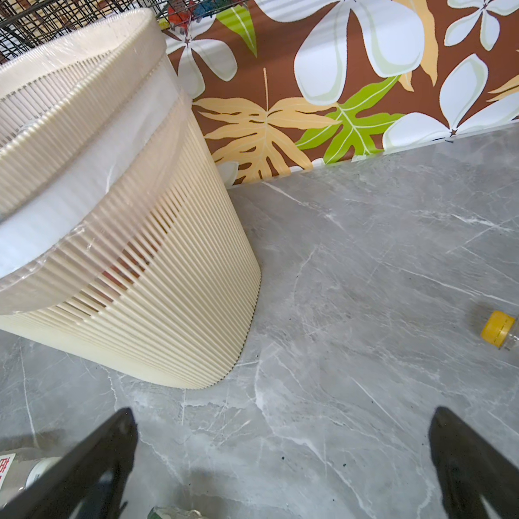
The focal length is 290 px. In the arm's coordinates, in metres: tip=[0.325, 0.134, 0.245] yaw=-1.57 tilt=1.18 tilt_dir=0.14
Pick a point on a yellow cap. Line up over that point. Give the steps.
Yellow cap: at (501, 321)
Spot straight below the gripper: (358, 487)
Error right in the image ≈ 0.151 m
Error up in the image ≈ 0.111 m
Image right, in the arm's axes = (cos(yaw), sin(yaw)) = (cos(-1.57), sin(-1.57)) = (0.001, -1.000)
Image up, in the arm's axes = (-sin(yaw), cos(yaw)) = (1.000, 0.001)
Move = error right × image right + error up × image up = 0.151 × (0.001, -1.000) + 0.111 × (1.000, 0.001) = (0.111, -0.151) m
Target = tip + move = (0.325, 0.134) + (0.111, -0.151) = (0.436, -0.017) m
Distance to move = √(0.111² + (-0.151)²) = 0.187 m
Lined up before the move (within 0.02 m)? 0.187 ≥ 0.02, so no
